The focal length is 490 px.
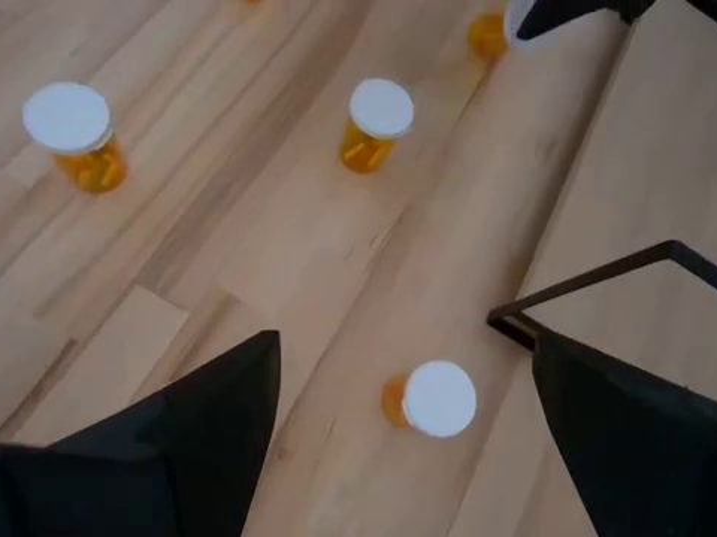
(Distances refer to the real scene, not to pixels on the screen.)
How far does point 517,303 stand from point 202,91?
29.4cm

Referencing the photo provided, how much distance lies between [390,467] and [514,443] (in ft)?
0.33

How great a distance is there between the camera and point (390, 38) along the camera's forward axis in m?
0.45

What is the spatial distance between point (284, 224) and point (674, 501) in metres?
0.33

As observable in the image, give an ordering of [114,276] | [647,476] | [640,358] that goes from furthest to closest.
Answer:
1. [640,358]
2. [114,276]
3. [647,476]

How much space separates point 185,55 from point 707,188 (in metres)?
0.47

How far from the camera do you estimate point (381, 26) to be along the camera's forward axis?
0.45 meters

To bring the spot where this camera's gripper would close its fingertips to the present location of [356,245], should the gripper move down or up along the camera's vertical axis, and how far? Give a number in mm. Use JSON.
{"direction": "up", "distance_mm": 38}

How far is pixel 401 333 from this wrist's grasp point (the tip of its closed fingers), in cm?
26.0

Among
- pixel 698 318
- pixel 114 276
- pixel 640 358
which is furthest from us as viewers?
pixel 698 318

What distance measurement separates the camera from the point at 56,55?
0.37m

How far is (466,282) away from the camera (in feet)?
1.28

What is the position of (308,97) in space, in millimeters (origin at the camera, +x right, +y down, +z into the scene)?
(-42, -143, 408)

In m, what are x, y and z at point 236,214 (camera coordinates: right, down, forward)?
(-0.091, -0.041, 0.364)

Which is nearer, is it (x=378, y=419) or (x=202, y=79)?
(x=378, y=419)

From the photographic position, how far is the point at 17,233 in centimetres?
32.6

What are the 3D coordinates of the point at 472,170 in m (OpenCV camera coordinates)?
(0.101, -0.086, 0.423)

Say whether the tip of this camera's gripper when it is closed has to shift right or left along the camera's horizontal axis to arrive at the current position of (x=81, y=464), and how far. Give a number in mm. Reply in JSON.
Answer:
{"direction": "left", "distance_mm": 37}

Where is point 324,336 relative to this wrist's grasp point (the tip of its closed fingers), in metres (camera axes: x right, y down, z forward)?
(-0.037, 0.030, 0.244)

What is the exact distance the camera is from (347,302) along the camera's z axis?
0.36m

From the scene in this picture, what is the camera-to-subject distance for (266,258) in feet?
1.18

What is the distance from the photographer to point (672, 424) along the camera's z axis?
0.212 feet

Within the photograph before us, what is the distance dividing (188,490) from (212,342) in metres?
0.28

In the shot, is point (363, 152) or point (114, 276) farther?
point (363, 152)

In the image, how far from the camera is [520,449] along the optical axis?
0.36 meters

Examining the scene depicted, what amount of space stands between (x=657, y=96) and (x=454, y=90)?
0.632ft
